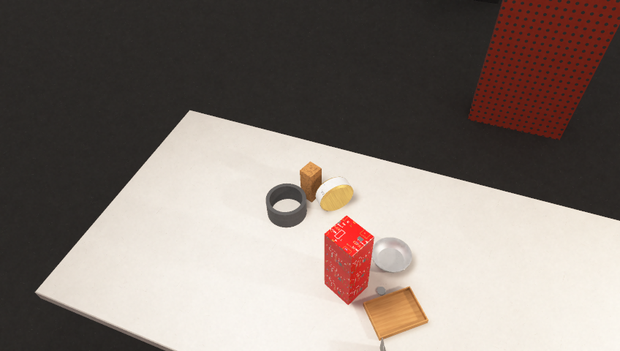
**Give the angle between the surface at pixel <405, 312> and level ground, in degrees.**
0

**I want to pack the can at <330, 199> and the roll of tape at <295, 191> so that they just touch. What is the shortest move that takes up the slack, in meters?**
0.022

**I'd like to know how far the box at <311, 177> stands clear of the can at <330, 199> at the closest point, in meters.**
0.015

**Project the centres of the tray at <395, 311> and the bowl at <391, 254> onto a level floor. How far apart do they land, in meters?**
0.125

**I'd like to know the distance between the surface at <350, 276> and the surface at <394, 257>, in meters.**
0.189

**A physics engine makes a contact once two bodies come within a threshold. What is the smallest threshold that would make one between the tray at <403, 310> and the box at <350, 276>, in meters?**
0.021

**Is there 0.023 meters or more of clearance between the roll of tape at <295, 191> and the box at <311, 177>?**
no

